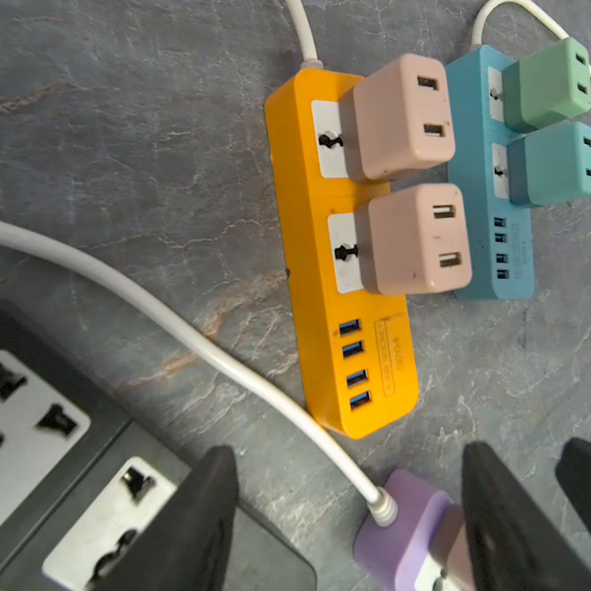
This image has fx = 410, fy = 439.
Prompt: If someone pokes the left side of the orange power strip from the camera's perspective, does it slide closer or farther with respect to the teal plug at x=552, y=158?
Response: closer

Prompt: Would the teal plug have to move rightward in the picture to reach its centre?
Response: no

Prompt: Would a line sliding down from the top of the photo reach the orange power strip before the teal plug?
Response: no

